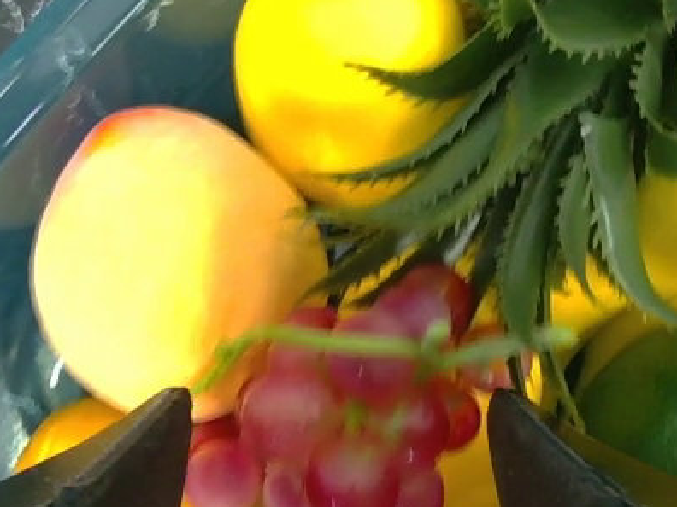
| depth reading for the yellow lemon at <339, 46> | 0.170 m |
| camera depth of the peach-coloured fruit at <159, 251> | 0.162 m |
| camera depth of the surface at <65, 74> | 0.227 m |
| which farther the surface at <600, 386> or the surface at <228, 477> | The surface at <600, 386> |
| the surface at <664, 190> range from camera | 0.144 m |
